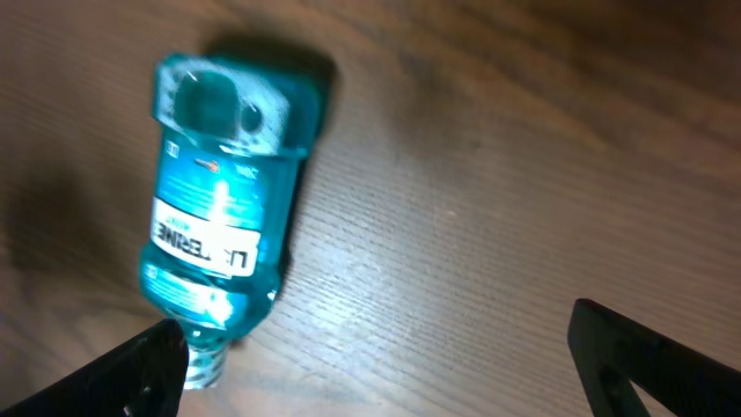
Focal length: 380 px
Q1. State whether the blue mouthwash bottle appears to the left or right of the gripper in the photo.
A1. left

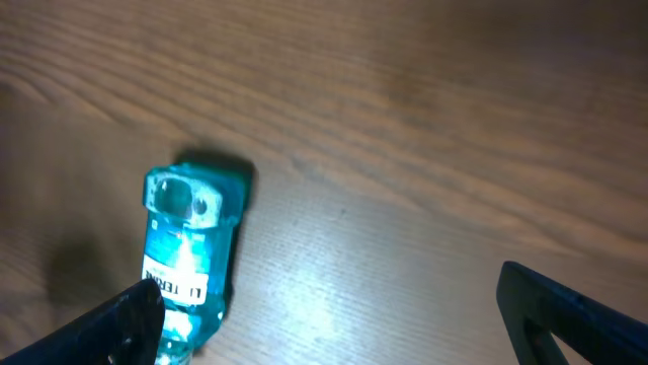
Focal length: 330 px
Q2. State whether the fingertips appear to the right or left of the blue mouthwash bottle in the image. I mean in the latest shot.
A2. right

